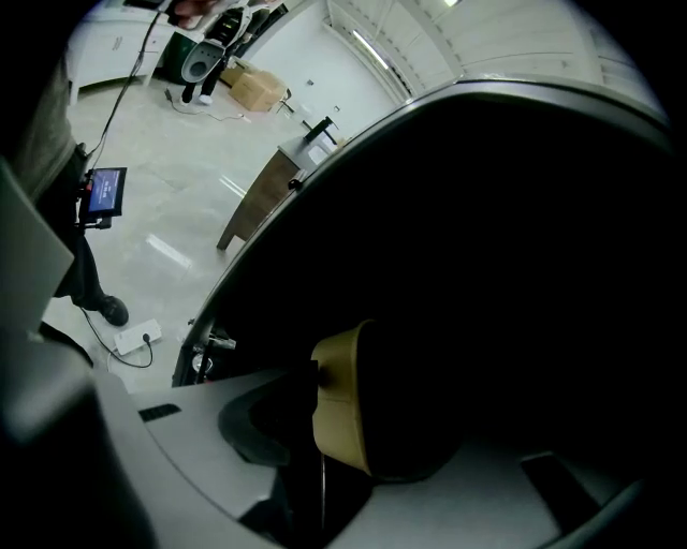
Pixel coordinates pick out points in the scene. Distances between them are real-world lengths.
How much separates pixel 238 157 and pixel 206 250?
1.255m

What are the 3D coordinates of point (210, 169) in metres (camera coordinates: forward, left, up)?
(1.031, 1.150, 0.988)

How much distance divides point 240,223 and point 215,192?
2.176 feet

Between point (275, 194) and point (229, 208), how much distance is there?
0.785 m

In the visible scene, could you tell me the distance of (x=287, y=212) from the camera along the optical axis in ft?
0.265

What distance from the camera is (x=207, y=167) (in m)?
1.004

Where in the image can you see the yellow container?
[340,402]

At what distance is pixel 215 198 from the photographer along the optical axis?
1020 mm

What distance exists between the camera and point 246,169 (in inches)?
54.36

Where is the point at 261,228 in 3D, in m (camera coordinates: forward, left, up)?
(0.099, 0.053, 0.035)

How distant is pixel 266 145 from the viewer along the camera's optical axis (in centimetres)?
179.6

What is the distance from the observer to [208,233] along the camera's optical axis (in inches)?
36.38

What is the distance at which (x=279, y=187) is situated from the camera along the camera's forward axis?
0.633 meters

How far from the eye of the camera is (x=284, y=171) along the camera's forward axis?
0.571 meters

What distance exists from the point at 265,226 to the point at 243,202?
825mm

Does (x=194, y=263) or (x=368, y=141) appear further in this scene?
(x=194, y=263)
